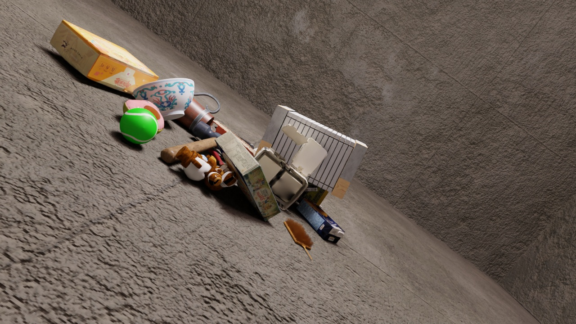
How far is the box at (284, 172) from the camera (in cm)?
100.1
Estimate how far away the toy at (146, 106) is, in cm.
85.8
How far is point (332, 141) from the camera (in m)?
1.02
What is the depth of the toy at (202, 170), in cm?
78.0
